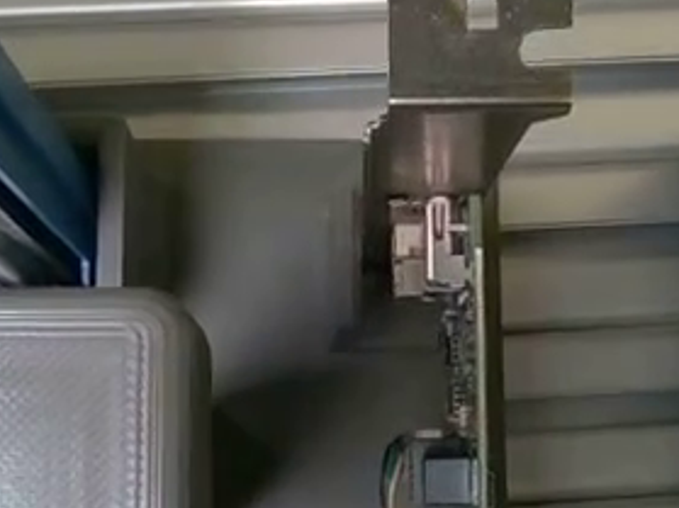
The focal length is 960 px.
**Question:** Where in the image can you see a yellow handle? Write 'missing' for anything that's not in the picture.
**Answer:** missing

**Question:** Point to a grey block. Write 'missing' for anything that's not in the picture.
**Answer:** (15, 470)

